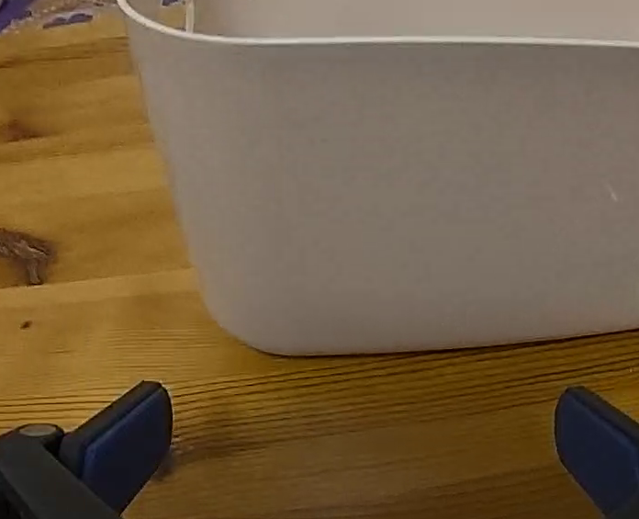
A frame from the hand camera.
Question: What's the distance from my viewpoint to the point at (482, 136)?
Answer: 14.2 cm

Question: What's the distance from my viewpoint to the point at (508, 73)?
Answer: 12.9 cm

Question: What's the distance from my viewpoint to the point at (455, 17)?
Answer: 32.8 cm

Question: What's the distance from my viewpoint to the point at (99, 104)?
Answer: 33.0 cm

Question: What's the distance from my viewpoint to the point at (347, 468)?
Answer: 19.3 cm

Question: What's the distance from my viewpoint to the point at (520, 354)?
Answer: 21.9 cm

